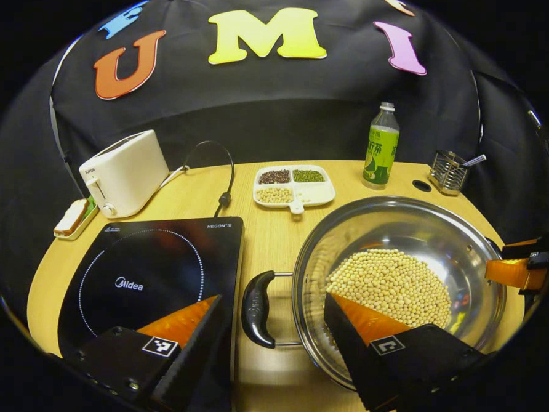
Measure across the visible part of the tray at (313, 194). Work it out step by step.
True span ≈ 15.4 cm
Edge pixels: (253, 189), (333, 189)
Span in pixels = 333 − 253 = 80 px
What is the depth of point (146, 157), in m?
0.37
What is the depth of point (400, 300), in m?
0.17
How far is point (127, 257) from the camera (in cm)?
20.2
